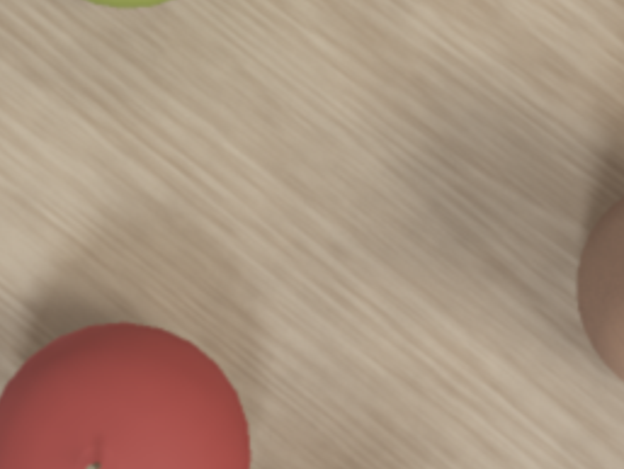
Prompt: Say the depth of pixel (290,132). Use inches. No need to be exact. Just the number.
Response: 19

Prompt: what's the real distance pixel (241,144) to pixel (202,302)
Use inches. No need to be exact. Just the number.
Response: 2

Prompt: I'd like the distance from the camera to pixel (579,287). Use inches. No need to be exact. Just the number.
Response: 18

